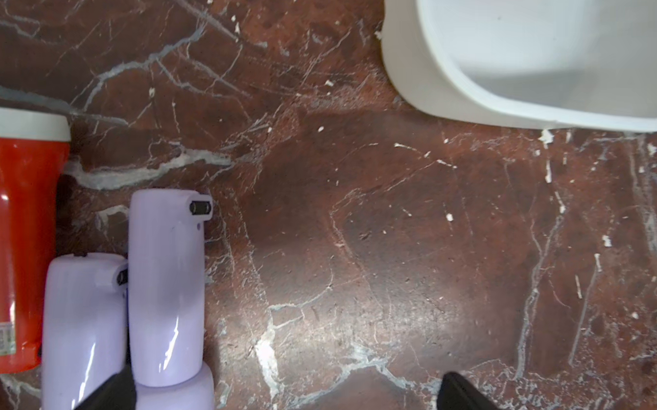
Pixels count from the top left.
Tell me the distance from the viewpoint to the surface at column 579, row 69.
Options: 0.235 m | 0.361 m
0.235 m
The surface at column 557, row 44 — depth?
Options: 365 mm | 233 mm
233 mm
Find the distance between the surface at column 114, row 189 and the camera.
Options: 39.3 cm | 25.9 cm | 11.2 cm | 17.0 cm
17.0 cm
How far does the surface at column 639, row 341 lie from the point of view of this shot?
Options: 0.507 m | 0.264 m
0.264 m
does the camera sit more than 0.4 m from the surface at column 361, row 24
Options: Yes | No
No
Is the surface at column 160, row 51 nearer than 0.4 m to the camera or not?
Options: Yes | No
Yes
